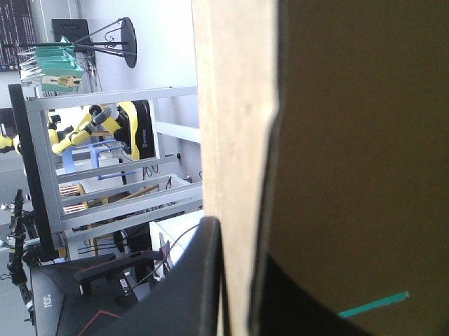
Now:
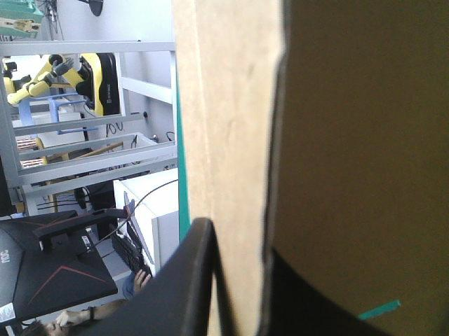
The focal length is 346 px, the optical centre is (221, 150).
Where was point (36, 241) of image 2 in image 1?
[77, 285]
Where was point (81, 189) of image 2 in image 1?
[120, 232]
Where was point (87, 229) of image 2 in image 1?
[125, 273]
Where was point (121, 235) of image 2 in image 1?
[158, 278]
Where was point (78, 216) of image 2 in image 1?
[117, 259]
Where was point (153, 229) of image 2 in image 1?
hidden
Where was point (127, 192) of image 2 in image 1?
[162, 233]
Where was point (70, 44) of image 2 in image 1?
[108, 95]
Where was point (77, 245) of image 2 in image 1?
[115, 289]
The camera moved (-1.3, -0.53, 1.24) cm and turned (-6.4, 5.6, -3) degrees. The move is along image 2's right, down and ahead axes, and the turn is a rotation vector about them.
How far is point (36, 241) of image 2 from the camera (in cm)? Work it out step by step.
Match in image 1: (77, 285)
Lens distortion: small
Corrected for the turn = (77, 285) rotated by (6.4, -5.6, 3) degrees = (36, 239)
Parallax in y = 239 − 241 = -2 px, too small to triangulate
Depth by eye ≈ 144.1 cm
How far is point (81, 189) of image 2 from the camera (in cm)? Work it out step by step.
Match in image 1: (120, 232)
Lens distortion: small
Corrected for the turn = (120, 232) rotated by (6.4, -5.6, 3) degrees = (81, 188)
Parallax in y = 188 − 189 = -1 px, too small to triangulate
Depth by eye ≈ 227.3 cm
